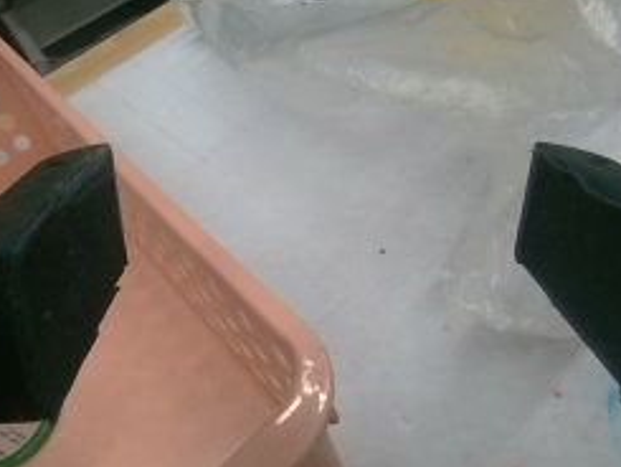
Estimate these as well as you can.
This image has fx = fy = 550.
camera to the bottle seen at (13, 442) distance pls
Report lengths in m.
around 0.200 metres
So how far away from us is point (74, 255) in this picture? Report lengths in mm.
around 85 millimetres
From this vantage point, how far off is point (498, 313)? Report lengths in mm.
around 201 millimetres
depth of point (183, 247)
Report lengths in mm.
around 155 millimetres
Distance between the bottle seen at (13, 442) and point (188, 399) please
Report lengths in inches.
around 2.6 inches
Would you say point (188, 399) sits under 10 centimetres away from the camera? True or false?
false
